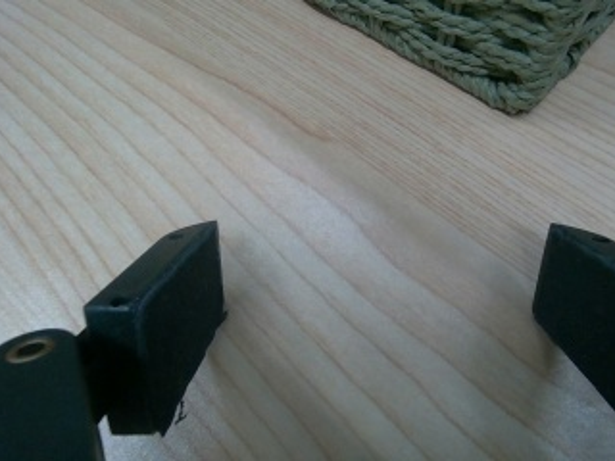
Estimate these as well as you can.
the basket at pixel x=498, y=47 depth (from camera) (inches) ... 4.5
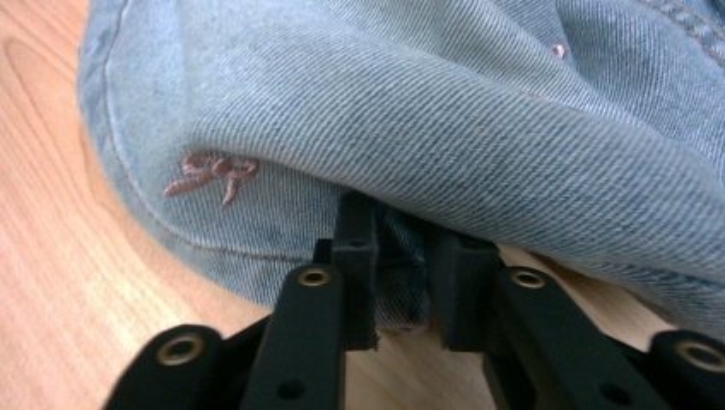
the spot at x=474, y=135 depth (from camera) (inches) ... 2.7
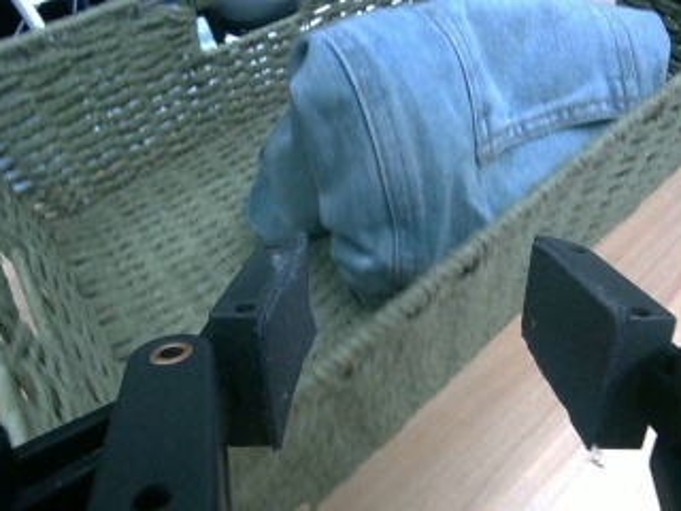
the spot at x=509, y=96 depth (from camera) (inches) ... 8.1
